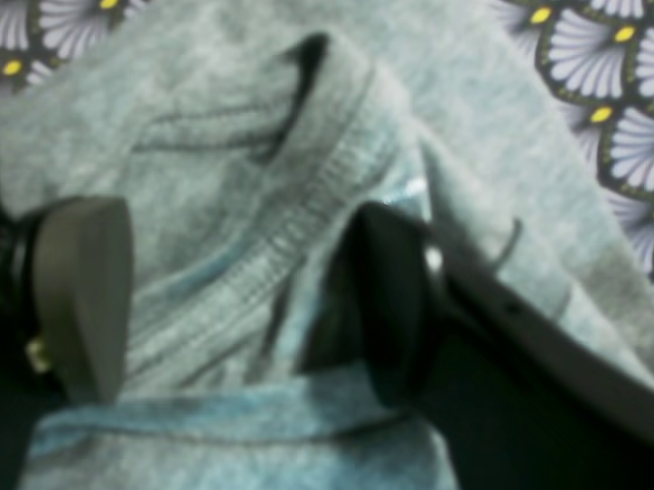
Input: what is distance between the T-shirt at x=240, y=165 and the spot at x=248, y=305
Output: Roughly 3.5cm in a straight line.
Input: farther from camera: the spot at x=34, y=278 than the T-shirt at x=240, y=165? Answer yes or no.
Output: No
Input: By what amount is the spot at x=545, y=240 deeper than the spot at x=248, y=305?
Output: The gap is 3.7cm.
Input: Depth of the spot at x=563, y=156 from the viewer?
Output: Roughly 15.7cm from the viewpoint.
